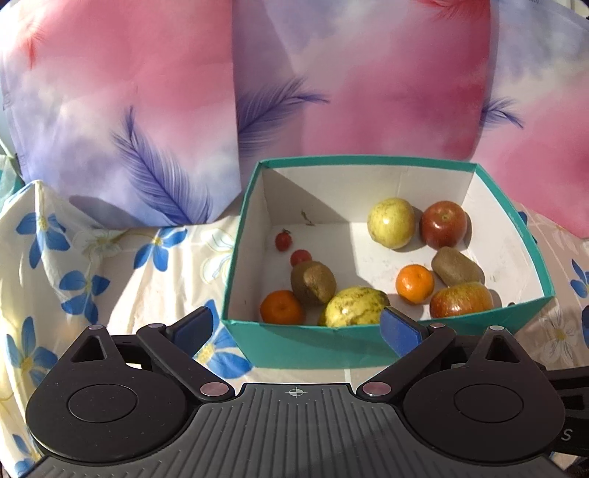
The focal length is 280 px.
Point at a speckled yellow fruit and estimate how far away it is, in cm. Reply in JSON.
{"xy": [355, 307], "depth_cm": 23.3}
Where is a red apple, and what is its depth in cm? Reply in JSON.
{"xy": [444, 224], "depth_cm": 31.2}
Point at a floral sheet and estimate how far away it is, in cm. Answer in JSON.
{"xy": [110, 265], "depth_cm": 36.7}
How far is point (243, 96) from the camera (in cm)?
32.7
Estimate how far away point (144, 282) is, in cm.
34.0
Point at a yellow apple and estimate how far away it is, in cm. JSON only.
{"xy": [391, 221], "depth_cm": 31.1}
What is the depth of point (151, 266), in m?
0.36
